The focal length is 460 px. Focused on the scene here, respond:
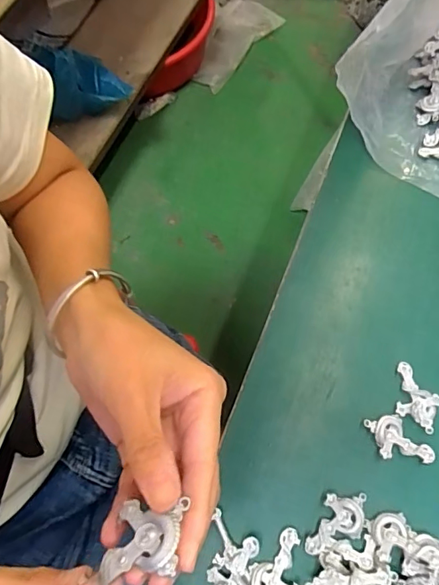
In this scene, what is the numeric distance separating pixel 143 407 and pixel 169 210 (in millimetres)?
1077

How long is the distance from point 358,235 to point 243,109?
1.060 m

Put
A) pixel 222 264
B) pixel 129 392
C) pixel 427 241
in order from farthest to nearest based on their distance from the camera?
pixel 222 264
pixel 427 241
pixel 129 392

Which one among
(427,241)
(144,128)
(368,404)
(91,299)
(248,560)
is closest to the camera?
(91,299)

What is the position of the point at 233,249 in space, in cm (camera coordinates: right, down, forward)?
(3.7, -11.0, 117.8)

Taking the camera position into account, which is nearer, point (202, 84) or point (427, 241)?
point (427, 241)

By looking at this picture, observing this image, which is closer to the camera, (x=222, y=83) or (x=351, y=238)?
(x=351, y=238)

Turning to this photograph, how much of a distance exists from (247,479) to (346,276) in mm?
176

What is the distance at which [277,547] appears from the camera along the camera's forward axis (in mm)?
315

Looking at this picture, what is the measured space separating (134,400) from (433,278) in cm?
27.9

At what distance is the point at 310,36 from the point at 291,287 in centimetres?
131.2

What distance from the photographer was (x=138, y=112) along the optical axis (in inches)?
53.41

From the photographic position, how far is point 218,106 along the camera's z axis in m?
1.341

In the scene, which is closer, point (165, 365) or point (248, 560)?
point (165, 365)

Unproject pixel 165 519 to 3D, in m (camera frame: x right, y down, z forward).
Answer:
(-0.022, 0.093, 0.196)

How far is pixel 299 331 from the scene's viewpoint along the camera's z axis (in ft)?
1.207

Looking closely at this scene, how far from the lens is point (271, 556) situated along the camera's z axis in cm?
31.3

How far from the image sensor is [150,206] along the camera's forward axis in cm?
126.2

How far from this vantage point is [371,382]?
351 mm

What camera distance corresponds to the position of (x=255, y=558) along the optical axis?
12.34 inches

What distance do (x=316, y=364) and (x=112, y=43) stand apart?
1.167 meters

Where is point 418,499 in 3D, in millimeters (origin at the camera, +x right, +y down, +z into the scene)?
(137, 142, 318)

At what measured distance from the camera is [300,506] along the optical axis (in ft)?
1.060
